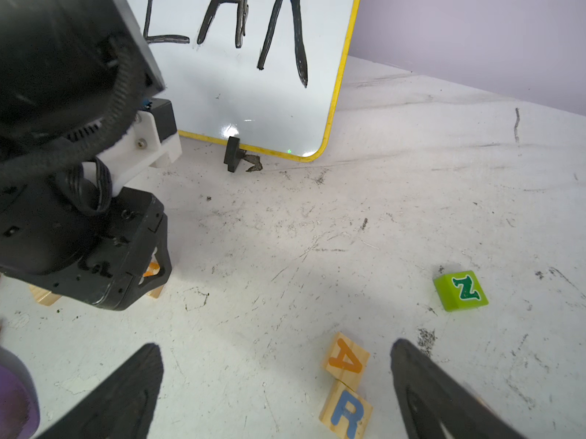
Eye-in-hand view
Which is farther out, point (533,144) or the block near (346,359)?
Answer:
Point (533,144)
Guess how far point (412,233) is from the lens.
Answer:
11.2 in
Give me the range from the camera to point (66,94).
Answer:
2.7 in
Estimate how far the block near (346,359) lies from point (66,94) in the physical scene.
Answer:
9.0 in
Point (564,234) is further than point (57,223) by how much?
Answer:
7.2 in
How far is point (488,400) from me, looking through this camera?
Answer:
8.5 in
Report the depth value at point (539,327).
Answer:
9.7 in
